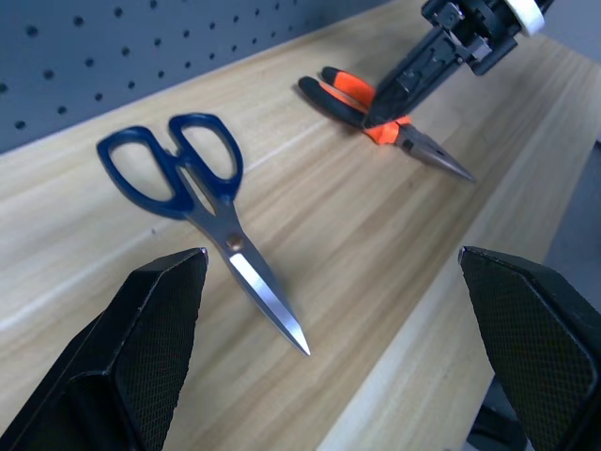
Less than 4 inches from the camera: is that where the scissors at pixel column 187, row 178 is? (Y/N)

N

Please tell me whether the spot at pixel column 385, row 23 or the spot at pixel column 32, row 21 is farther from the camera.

the spot at pixel column 385, row 23

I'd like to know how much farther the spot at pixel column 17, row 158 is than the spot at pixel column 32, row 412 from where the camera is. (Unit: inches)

6.2 inches

